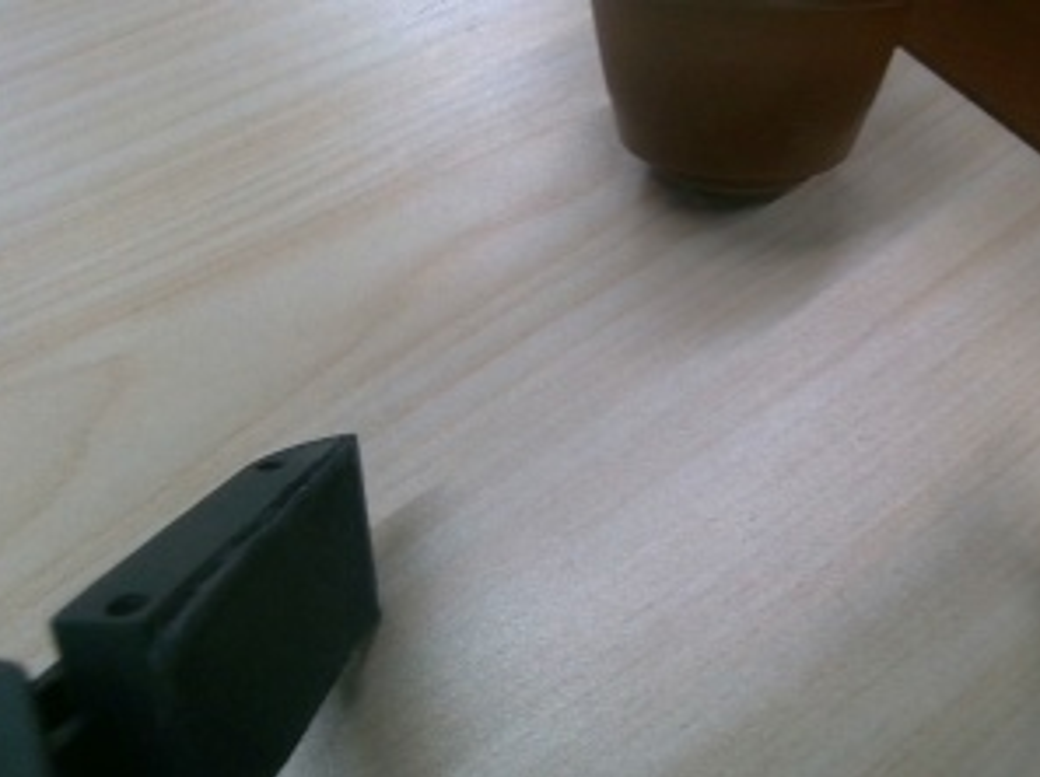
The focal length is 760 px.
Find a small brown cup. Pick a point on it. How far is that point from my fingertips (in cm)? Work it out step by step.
Where the fingertips would meet: at (702, 470), depth ≈ 11.4 cm
Small brown cup: at (744, 78), depth ≈ 10.0 cm
Ahead = object depth - fingertip depth = 10.0 - 11.4 = -1.4 cm
Right of the fingertips ≈ 0.4 cm
Down from the fingertips ≈ -5.3 cm
Total distance = √(ahead² + right² + down²) = √((-1.4)² + 0.4² + (-5.3)²) = 5.5 cm
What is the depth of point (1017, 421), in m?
0.113
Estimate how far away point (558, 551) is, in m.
0.104
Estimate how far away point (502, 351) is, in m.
0.119
